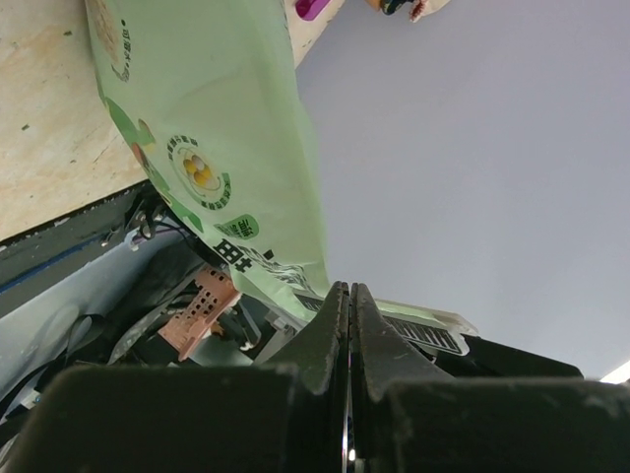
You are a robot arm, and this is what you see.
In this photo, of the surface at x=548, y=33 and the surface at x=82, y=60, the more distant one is the surface at x=548, y=33.
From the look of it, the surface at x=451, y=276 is 898 mm from the camera.
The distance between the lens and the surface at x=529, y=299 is 871 mm.
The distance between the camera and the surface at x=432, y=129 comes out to 807 mm.
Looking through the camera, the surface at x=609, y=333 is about 854 mm away.
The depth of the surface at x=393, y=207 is 879 mm.
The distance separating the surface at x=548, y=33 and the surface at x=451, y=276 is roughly 493 mm.
